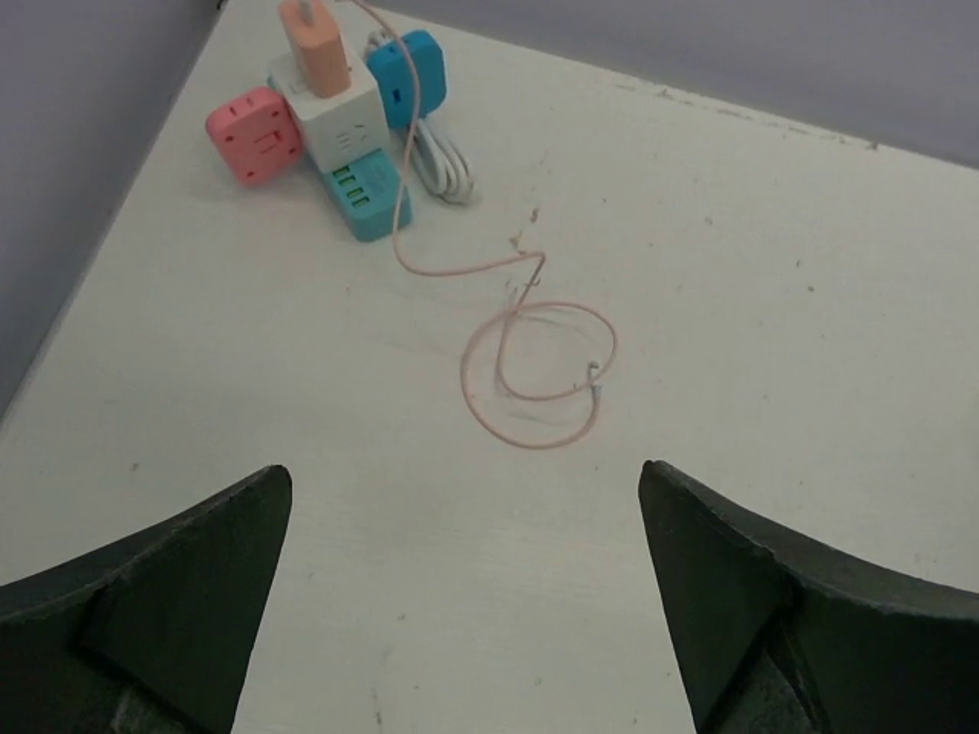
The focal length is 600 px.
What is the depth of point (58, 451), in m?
0.37
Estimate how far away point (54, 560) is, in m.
0.34
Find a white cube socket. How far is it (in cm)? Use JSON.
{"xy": [344, 126], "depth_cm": 41.6}
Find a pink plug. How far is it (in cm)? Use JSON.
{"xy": [253, 130], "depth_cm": 41.1}
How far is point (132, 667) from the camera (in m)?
0.08
